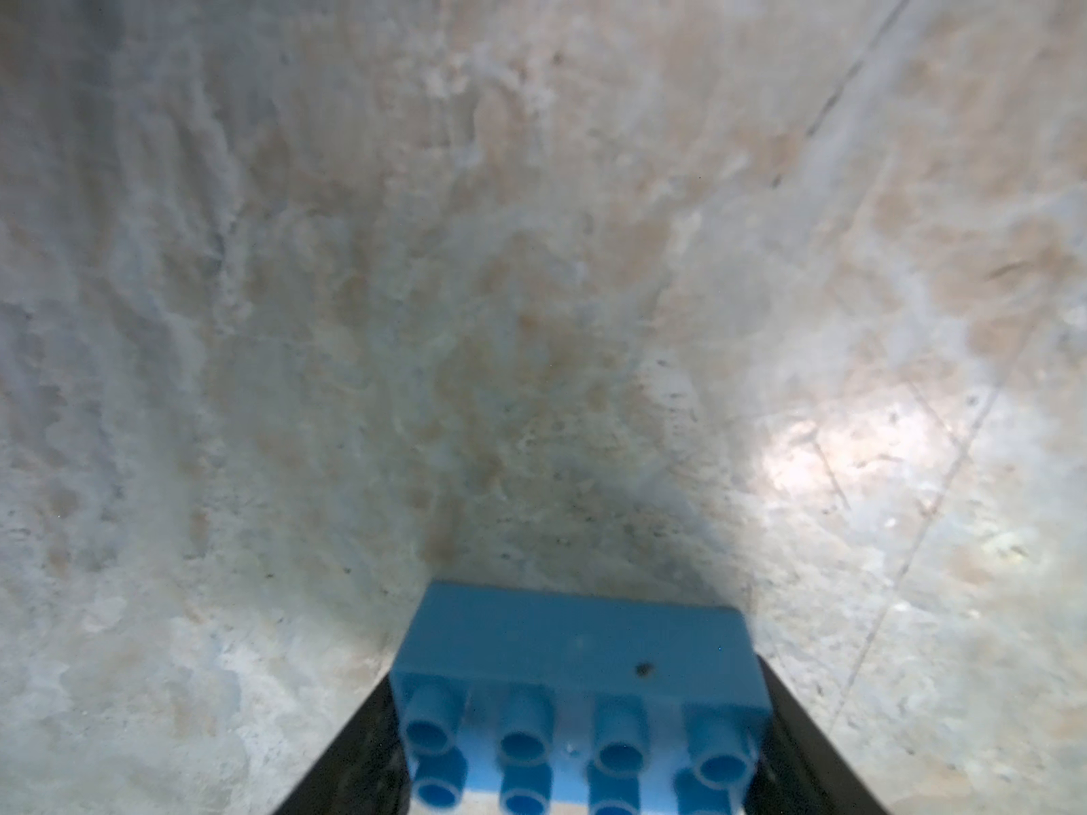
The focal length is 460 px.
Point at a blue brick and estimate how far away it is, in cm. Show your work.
Pixel: (598, 703)
Edges: (394, 691), (767, 725)
Apparent size = √((767 − 394)² + (725 − 691)²) = 375 px
Real size ≈ 6.3 cm
Depth = focal length × real size / apparent size = 460 × 6.3 / 375 = 7.7 cm
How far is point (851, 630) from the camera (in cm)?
9.0
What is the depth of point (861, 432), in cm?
7.4
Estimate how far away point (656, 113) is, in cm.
5.9
